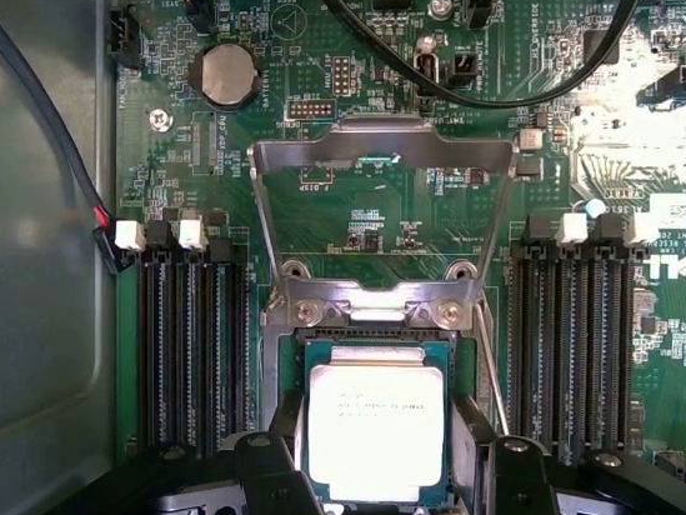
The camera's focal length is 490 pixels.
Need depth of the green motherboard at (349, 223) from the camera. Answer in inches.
6.5 in
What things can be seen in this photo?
A green circuit board with a processor, an open metal socket frame, memory slots, a coin battery, some cables and black gripper fingers.
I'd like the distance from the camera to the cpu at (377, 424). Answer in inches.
5.7 in
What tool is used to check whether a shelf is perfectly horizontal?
A spirit level
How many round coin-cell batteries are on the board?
There is one coin-cell battery on the board.
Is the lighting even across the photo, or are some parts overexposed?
The lighting is uneven, with some shiny areas, such as the upper right, washed out by glare.
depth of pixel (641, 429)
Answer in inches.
6.2 in
